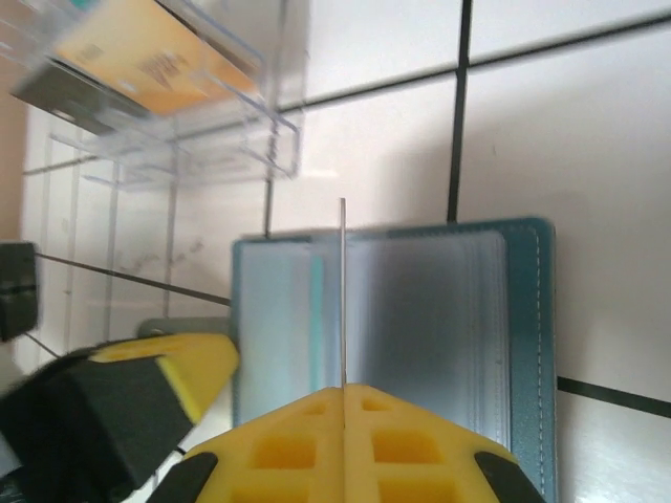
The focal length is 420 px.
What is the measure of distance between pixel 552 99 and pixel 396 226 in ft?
0.214

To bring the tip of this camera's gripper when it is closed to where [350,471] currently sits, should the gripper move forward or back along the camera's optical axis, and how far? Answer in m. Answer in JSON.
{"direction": "back", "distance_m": 0.035}

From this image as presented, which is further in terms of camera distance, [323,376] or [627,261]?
[323,376]

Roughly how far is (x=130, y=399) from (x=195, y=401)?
0.026 meters

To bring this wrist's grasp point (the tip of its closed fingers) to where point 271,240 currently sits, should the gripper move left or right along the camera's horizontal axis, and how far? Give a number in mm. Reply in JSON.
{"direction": "left", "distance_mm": 32}

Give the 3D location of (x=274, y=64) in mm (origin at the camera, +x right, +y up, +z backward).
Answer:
(-31, 97, -208)

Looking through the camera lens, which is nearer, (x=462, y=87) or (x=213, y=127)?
(x=462, y=87)

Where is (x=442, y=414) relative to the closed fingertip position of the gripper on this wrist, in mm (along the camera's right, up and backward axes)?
(33, -17, -40)

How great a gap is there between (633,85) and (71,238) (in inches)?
17.89

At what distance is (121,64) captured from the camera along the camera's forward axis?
0.619 ft

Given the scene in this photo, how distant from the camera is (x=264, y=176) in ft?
0.695

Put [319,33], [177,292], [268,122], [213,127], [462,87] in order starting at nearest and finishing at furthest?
[462,87]
[319,33]
[268,122]
[213,127]
[177,292]

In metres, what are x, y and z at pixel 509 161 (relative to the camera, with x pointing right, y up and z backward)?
(0.055, 0.030, -0.131)

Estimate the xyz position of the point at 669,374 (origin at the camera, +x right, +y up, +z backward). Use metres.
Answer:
(0.084, -0.030, -0.103)

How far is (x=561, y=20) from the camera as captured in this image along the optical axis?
0.122 metres

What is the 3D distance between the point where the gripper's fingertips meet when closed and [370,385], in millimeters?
61

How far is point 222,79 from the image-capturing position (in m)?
0.175

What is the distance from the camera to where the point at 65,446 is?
0.555 feet

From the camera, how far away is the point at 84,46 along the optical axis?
0.183m

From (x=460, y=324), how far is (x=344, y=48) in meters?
0.127

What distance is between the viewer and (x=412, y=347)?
0.140 m

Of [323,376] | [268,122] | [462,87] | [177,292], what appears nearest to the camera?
[462,87]

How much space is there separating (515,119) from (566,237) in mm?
40

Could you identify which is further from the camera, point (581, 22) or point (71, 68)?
point (71, 68)

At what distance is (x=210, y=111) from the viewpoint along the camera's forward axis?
9.69 inches

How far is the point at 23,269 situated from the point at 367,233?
15.9 cm

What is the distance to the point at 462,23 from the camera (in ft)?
0.468
